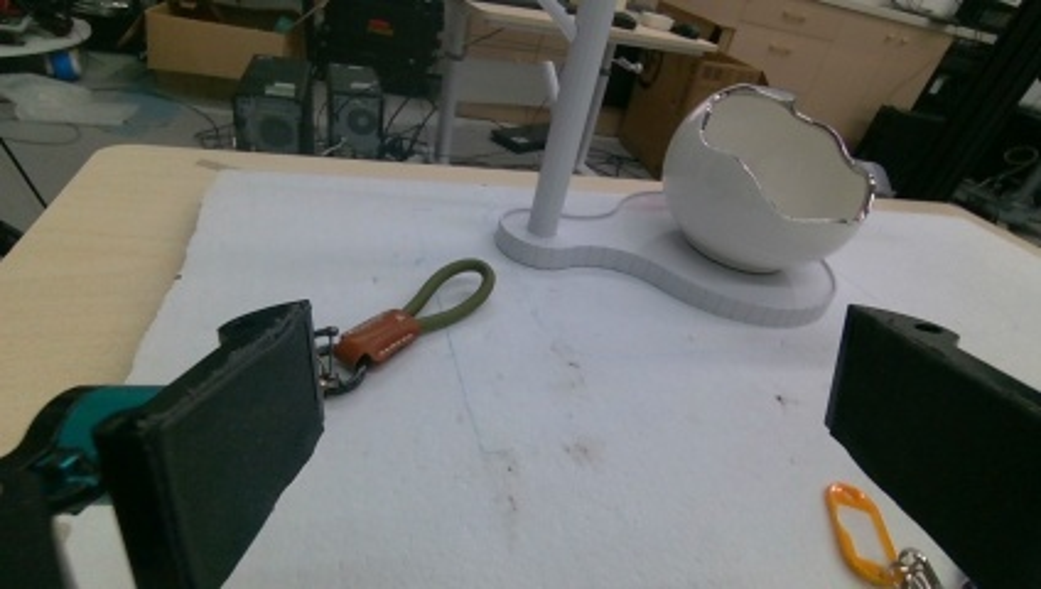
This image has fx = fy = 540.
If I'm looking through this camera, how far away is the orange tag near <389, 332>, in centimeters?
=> approximately 25.0 centimeters
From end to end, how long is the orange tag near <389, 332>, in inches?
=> approximately 1.6 inches
